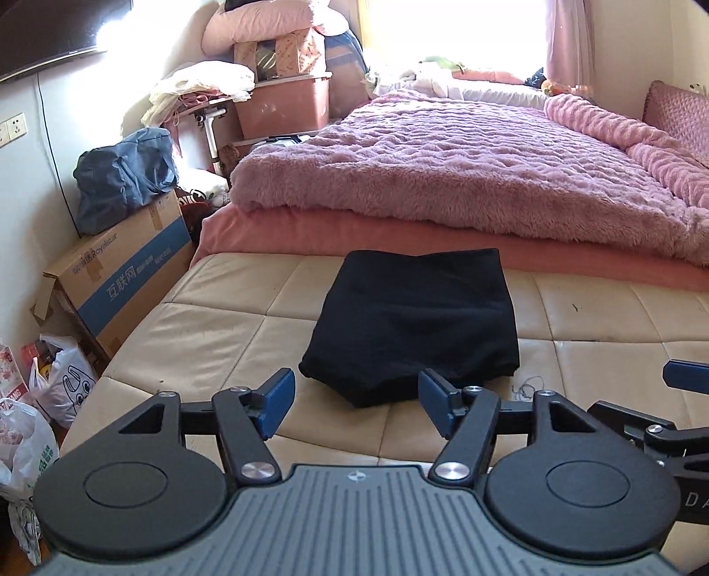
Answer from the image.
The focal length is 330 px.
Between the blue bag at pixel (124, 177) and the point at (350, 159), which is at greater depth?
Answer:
The blue bag at pixel (124, 177)
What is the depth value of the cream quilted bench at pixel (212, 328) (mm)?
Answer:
442mm
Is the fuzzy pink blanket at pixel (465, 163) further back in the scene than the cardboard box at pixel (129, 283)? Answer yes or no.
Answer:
No
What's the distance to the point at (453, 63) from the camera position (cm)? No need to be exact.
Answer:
193cm
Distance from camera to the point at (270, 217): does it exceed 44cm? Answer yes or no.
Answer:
Yes
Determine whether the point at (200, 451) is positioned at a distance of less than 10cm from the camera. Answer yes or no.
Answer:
No
